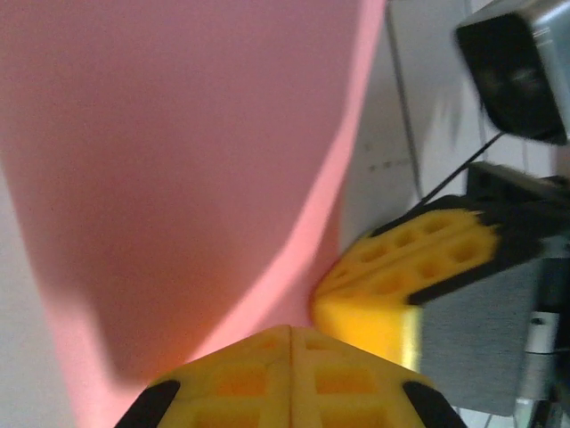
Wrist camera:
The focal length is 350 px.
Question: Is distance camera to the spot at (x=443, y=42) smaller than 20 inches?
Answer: yes

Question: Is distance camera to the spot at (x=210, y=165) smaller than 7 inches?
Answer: yes

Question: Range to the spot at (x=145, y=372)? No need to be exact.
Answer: Roughly 3 inches from the viewpoint.

